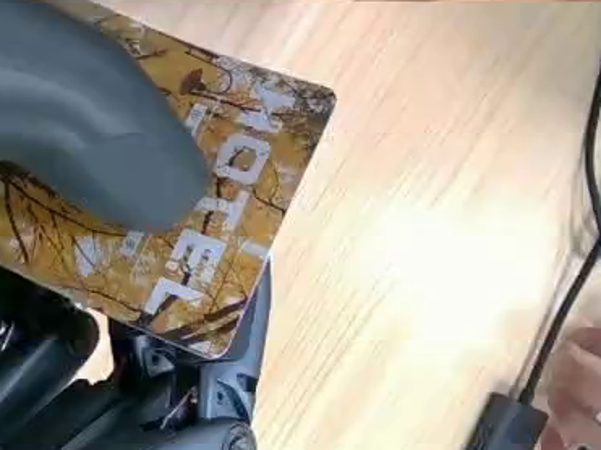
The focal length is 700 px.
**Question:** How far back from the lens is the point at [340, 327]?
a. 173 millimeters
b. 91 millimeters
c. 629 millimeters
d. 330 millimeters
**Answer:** d

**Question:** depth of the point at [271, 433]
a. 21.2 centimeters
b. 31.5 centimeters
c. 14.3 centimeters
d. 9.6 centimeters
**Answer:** b

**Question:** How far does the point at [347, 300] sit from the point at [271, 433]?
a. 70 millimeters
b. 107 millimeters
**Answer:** a

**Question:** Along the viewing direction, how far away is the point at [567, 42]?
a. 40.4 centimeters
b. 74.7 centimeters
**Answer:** a

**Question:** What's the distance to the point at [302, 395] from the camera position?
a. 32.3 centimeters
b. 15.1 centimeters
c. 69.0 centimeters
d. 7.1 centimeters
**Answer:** a

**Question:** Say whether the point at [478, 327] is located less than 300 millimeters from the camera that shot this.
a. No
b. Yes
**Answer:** a

